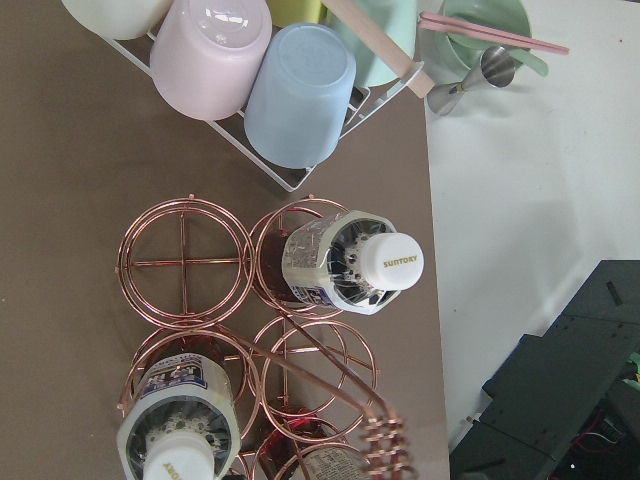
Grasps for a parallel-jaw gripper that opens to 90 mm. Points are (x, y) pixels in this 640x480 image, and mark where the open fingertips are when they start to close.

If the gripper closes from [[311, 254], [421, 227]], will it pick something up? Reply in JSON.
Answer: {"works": true}

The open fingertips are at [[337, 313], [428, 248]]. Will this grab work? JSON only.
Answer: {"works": true}

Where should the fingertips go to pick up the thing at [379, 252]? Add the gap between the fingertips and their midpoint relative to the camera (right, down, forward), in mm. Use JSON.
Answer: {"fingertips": [[351, 192], [372, 337]], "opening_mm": 84, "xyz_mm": [24, 13, 266]}

